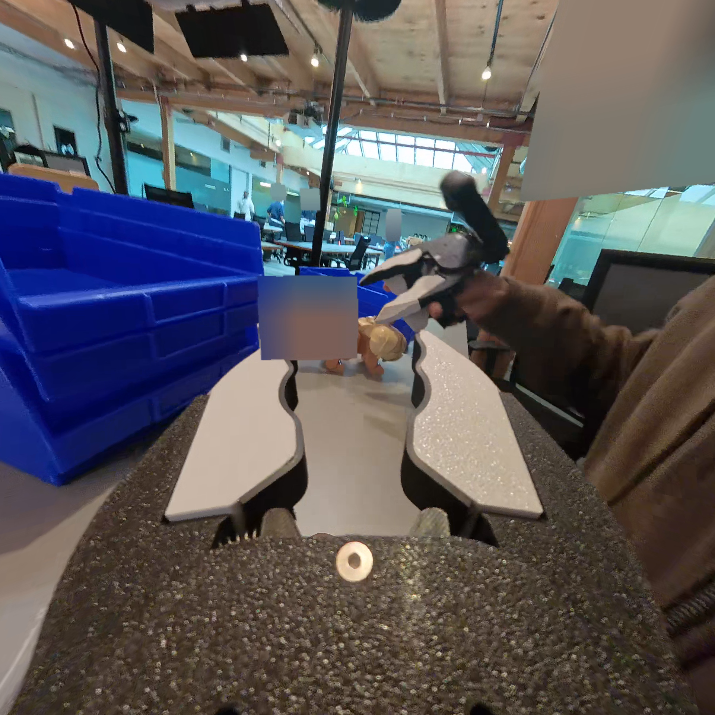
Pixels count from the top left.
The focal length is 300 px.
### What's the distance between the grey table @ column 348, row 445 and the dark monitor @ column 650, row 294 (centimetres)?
68.6 centimetres

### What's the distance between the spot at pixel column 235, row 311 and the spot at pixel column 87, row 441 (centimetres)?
14.9 centimetres

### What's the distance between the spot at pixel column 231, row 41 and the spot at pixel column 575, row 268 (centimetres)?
454.1 centimetres

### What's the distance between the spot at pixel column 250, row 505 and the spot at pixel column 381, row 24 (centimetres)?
561.4 centimetres

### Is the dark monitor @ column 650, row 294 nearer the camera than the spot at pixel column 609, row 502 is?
nope

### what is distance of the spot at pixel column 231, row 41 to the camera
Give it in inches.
23.5 inches

